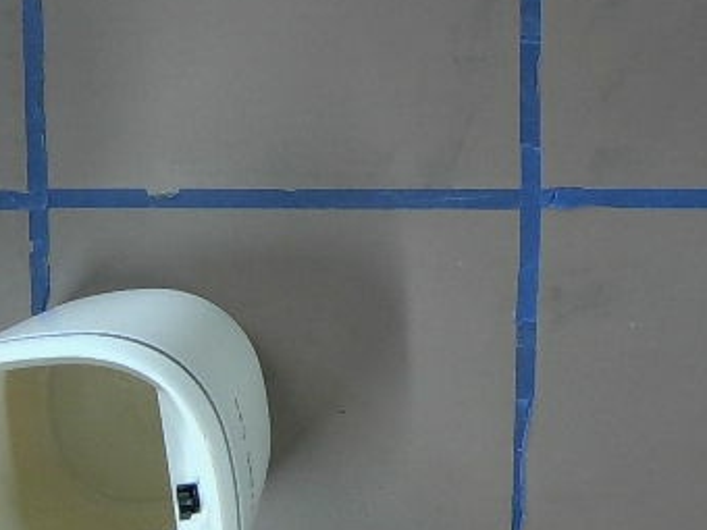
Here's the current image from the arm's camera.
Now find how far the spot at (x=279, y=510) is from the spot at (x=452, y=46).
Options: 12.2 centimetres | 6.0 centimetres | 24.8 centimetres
24.8 centimetres
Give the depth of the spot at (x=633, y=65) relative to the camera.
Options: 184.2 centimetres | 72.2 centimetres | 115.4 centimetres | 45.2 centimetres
45.2 centimetres
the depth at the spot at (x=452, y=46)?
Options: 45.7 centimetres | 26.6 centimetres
45.7 centimetres
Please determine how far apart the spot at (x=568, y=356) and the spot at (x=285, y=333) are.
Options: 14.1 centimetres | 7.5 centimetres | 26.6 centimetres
14.1 centimetres
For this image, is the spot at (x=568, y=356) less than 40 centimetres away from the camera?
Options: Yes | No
No
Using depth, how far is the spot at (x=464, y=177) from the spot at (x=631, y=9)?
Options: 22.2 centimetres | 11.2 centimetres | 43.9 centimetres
11.2 centimetres
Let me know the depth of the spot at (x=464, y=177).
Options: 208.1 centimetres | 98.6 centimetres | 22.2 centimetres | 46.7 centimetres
46.7 centimetres
